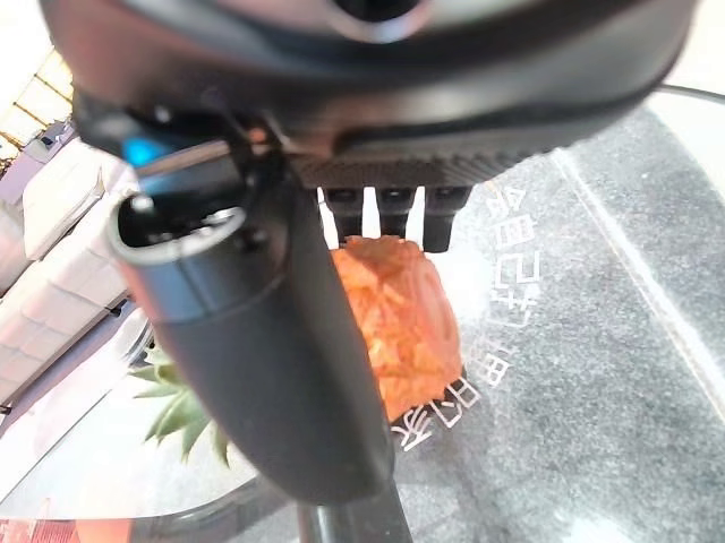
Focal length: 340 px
Has the spot at (x=441, y=440) got more than 100 millimetres of space between it and the camera?
Yes.
Checking: how far is the spot at (x=143, y=390) from the spot at (x=323, y=410) in millimetres?
373
The spot at (x=527, y=269) and the spot at (x=143, y=390): which of them is farther from the lens?
spot at (x=143, y=390)
I'd like to know the distance between the spot at (x=441, y=440) and the spot at (x=351, y=24). (in millimetres)
165
Which one is more distant from the lens: the spot at (x=323, y=410) or the spot at (x=351, y=24)?
spot at (x=323, y=410)
How distant is the spot at (x=527, y=269) from the spot at (x=206, y=291) in millimetres?
164
What's the depth of the spot at (x=248, y=321) in this frame in millimetres?
52
